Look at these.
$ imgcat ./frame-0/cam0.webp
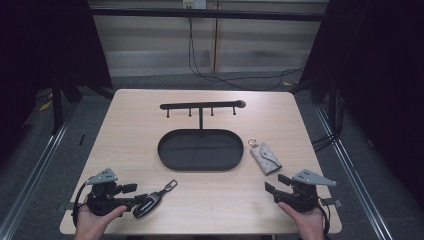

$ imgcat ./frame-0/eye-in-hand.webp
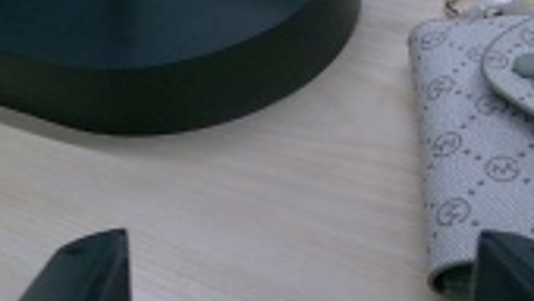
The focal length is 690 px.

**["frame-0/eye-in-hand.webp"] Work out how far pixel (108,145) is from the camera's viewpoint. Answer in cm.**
24.0

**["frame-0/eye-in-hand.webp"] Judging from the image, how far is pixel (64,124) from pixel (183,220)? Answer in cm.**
6.9

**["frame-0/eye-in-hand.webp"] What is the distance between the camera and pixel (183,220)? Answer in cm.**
21.0

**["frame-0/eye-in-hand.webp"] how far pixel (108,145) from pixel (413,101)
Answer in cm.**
10.6

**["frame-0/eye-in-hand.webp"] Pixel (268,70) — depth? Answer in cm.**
23.5

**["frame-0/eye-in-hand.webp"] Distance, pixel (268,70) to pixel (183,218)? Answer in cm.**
5.9

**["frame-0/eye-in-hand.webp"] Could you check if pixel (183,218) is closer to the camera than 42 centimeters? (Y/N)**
Y.

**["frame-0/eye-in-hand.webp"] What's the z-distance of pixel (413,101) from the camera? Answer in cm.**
23.8

